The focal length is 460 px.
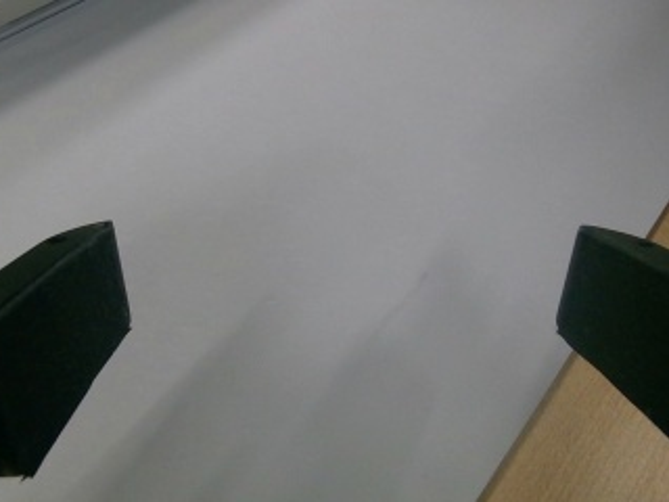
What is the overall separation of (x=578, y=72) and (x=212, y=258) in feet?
0.566

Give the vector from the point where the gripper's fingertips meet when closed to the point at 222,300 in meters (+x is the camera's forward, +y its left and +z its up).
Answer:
(0.020, 0.037, -0.007)

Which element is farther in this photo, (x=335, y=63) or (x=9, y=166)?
(x=335, y=63)

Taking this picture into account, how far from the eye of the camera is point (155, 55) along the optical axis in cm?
19.1

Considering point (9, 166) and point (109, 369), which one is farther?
point (9, 166)

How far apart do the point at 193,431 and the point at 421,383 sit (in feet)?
0.201

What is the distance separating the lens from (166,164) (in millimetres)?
160

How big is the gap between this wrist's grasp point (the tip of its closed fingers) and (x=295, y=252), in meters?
0.035

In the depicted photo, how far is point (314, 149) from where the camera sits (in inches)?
6.59

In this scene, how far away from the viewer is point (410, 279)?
5.56 inches

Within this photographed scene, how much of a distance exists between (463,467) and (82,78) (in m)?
0.197

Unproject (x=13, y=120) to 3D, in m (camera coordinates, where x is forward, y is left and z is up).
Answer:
(0.168, 0.124, 0.051)

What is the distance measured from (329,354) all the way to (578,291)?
65 millimetres

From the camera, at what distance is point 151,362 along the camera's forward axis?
0.403 ft

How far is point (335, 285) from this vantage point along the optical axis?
13.9 cm

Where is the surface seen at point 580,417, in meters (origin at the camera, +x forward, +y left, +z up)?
(0.136, -0.072, -0.049)

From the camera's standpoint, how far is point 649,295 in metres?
0.073

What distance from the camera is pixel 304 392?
121 mm

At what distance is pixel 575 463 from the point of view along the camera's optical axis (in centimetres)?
12.9

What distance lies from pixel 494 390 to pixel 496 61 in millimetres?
143

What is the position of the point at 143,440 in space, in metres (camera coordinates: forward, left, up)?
(0.113, 0.049, -0.048)

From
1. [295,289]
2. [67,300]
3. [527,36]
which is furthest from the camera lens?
[527,36]

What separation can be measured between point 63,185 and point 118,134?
0.028 metres

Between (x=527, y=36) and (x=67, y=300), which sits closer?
(x=67, y=300)

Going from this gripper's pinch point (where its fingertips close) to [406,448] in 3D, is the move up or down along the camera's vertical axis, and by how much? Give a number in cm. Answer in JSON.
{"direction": "down", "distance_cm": 4.3}

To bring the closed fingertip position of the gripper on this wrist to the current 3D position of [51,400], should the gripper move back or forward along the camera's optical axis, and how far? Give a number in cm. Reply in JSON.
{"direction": "back", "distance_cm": 4.5}

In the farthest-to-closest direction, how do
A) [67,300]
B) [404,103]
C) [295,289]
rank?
[404,103] > [295,289] > [67,300]
